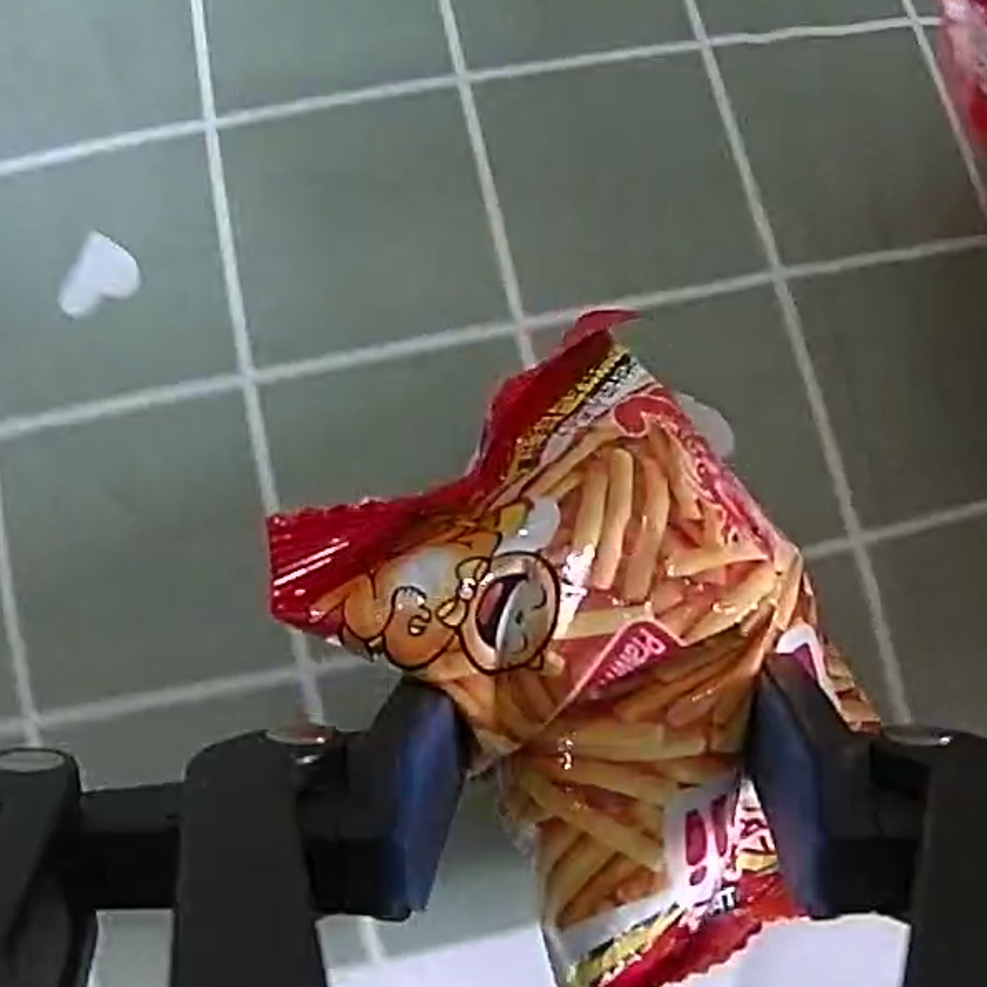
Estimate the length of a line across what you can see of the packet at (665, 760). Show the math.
Actual size ~ 6.5 cm
Edge pixels: (460, 479), (781, 920)
Size in pixels = sqrt((781 - 460)**2 + (920 - 479)**2) = 545 px
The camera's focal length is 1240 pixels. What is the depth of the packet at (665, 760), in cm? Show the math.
Depth = focal length * actual size / size in pixels = 1240 * 6.5 / 545 = 14.8 cm
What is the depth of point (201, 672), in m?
0.18
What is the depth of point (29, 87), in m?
0.21
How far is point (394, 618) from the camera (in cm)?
13.4
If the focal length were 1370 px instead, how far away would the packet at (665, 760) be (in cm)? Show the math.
Depth = focal length * actual size / size in pixels = 1370 * 6.5 / 545 = 16.3 cm
